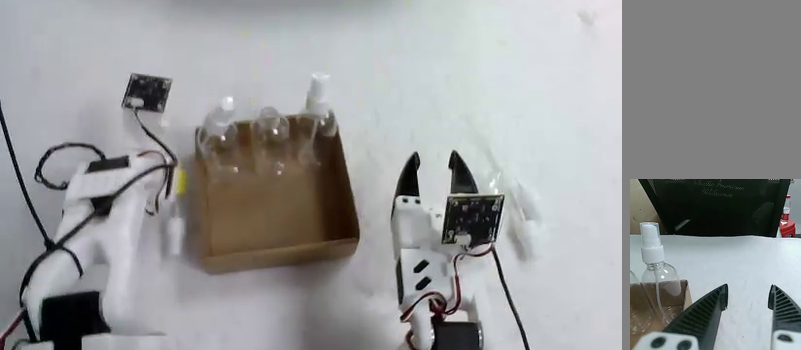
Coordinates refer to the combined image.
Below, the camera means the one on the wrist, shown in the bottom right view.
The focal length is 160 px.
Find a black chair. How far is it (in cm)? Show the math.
Position in the image: (714, 204)
Edge pixels: (654, 208), (783, 208)
Apparent size = 783 - 654 = 129 px
Physical size ~ 45.2 cm
Depth = focal length * physical size / apparent size = 160 * 45.2 / 129 = 56.1 cm
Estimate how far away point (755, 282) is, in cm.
31.0
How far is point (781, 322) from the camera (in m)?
0.090
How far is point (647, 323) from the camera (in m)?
0.231
